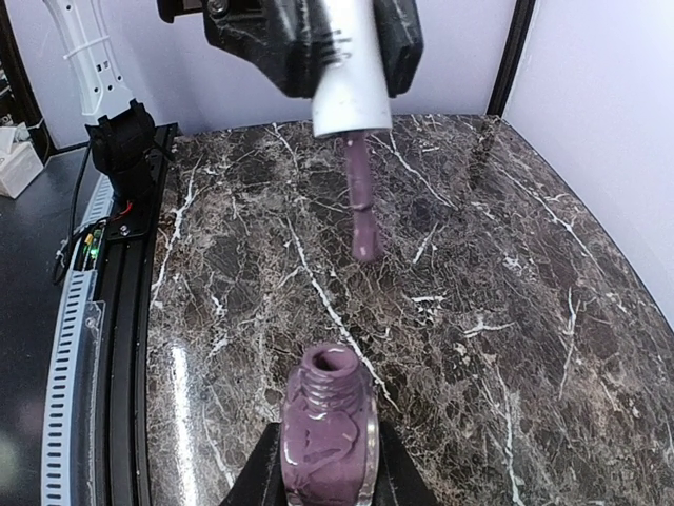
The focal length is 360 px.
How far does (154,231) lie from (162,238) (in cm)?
2.3

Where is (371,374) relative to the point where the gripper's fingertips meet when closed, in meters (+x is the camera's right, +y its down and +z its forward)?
(0.043, 0.067, 0.248)

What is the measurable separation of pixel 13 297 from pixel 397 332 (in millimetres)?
505

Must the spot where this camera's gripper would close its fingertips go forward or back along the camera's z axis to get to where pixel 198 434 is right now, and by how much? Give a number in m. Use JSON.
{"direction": "forward", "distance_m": 0.198}

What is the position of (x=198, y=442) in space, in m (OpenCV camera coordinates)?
(-0.118, 0.173, 0.287)

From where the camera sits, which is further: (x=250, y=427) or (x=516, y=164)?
(x=516, y=164)

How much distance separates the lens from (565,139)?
587mm

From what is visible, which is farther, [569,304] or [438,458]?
[569,304]

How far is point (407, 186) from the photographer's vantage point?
0.54 metres

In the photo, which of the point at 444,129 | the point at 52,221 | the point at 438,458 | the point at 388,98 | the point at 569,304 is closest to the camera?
the point at 388,98

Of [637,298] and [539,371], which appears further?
[637,298]

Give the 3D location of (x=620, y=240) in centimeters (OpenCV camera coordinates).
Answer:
(51.7, -2.3, 48.9)

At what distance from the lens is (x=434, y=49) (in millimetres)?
642

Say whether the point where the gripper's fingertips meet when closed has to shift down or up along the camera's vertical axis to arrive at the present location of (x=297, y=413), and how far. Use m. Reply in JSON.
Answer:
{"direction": "up", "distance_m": 0.018}

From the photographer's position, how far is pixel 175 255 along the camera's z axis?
42.8cm

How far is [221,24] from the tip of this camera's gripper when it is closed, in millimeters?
128

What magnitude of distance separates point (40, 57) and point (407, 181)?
698 mm

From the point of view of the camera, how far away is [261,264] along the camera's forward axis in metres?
0.43

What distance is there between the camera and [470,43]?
645mm

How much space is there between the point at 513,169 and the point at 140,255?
62.6cm

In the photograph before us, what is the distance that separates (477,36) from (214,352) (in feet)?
2.53

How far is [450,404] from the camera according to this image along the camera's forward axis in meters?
0.32

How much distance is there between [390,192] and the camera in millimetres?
523

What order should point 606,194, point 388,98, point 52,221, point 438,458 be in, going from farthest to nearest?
point 606,194 > point 52,221 > point 438,458 > point 388,98

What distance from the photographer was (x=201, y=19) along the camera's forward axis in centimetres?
50.7

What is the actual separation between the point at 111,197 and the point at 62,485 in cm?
41.4

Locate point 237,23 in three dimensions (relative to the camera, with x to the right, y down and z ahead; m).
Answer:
(-0.027, -0.070, 0.093)
